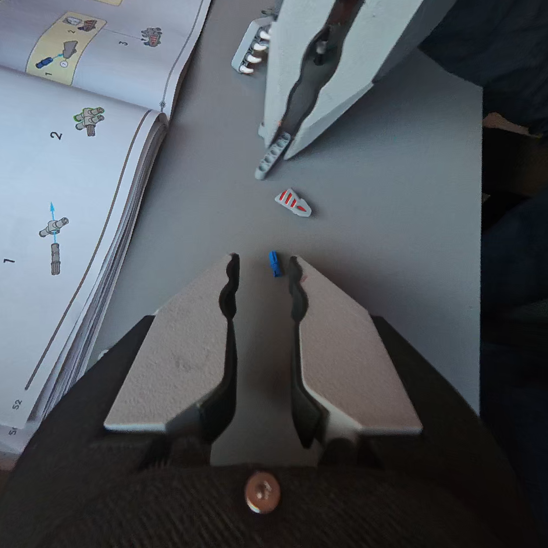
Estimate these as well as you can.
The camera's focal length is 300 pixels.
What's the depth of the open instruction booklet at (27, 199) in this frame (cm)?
Approx. 15.0 centimetres

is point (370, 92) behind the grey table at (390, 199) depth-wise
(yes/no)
Yes

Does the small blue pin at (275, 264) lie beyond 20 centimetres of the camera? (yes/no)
No

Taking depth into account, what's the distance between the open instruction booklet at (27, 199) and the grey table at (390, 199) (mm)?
Approx. 217 millimetres

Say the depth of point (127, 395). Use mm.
Approx. 68 millimetres

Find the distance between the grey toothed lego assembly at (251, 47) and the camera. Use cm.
Approx. 20.9 centimetres

